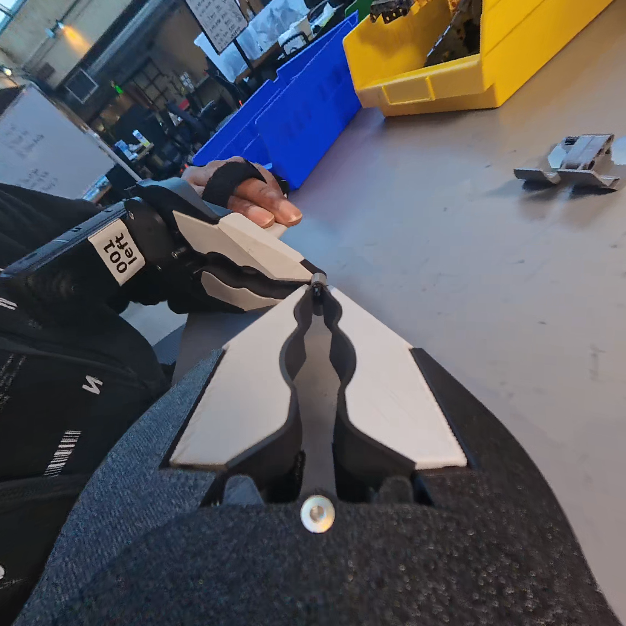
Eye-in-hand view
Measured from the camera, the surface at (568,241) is 7 in away.
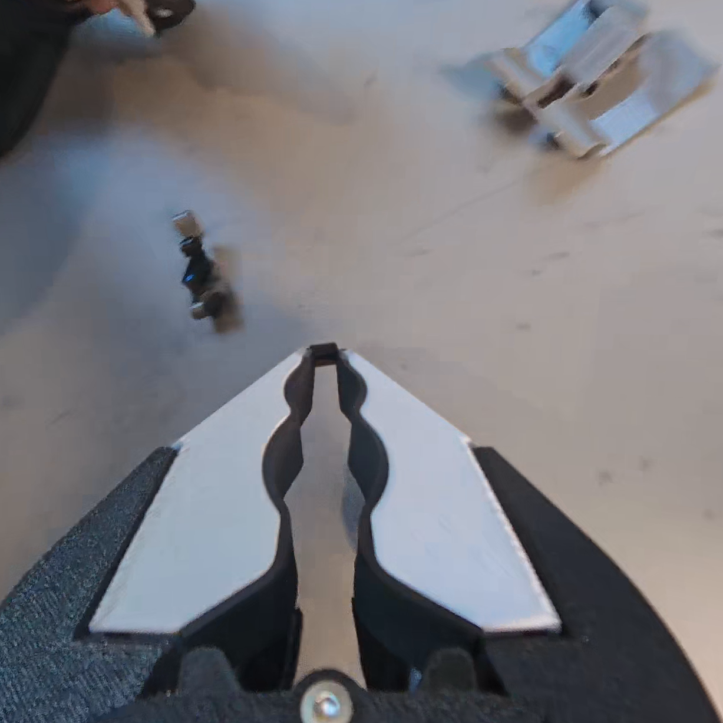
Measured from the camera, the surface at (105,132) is 11 in away.
